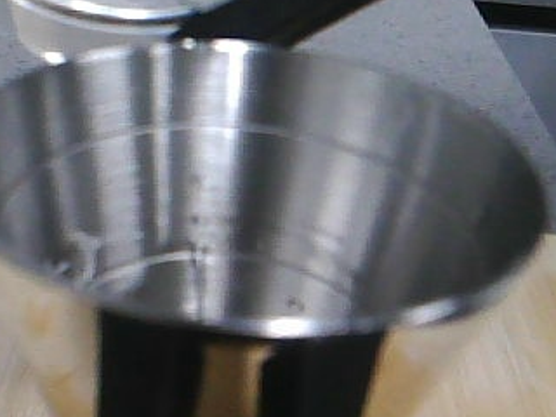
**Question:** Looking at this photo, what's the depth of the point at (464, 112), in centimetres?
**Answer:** It's about 7.9 centimetres away.

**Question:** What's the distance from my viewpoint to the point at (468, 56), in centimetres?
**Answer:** Maybe 51.7 centimetres.

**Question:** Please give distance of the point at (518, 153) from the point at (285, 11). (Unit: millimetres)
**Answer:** I'd say 34 millimetres.

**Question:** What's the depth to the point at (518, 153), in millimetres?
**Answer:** Looks like 72 millimetres.

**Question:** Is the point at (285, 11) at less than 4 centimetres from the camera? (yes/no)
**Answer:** No.

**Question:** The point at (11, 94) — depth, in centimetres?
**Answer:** About 7.5 centimetres from the camera.

